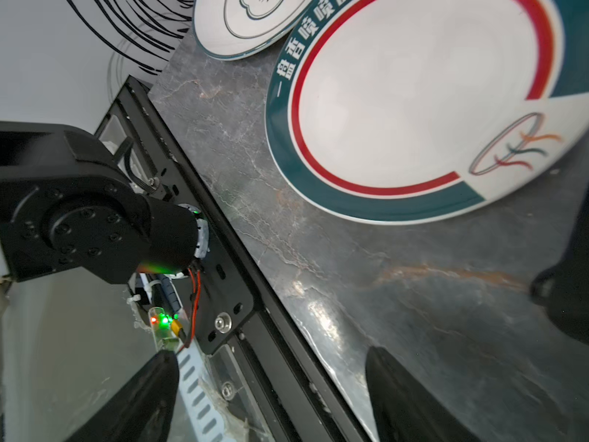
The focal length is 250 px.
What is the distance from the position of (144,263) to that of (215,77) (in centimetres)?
22.2

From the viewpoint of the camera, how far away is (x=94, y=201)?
129mm

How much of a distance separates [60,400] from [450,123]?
0.52m

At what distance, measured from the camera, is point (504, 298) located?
0.15m

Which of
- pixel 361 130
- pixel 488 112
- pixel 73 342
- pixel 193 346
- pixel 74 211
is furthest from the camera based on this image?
pixel 73 342

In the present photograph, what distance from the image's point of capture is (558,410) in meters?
0.13

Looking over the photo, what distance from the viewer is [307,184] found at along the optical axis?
190 mm

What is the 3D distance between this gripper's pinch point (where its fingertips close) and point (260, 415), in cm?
13.0

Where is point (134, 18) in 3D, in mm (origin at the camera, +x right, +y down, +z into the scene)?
(-239, -282, 346)

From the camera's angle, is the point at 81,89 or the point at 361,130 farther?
the point at 81,89

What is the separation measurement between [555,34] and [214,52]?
0.28 meters

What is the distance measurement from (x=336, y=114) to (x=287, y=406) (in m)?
0.21

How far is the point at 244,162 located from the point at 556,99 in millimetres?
213

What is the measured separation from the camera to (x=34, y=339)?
0.37 meters

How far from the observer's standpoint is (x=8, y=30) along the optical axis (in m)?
0.28

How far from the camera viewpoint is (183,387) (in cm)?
22.3

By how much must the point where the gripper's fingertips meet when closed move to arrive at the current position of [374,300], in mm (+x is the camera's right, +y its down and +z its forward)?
(62, 0, 79)

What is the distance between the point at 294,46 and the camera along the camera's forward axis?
220 millimetres

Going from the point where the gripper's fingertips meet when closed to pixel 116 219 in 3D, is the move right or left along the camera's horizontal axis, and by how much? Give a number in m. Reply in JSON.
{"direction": "left", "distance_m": 0.100}

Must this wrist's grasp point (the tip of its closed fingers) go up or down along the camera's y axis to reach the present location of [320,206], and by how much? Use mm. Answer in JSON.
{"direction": "up", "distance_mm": 60}

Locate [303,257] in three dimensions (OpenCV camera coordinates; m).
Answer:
(0.006, 0.027, 0.201)

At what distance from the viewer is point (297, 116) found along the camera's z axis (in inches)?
8.50

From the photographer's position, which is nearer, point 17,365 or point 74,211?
point 74,211

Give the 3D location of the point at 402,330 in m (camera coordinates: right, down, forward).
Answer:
(0.067, 0.065, 0.164)

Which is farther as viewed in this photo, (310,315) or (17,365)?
(17,365)

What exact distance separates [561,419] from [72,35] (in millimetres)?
577

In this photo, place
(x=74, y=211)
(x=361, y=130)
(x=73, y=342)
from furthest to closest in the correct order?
(x=73, y=342) → (x=361, y=130) → (x=74, y=211)
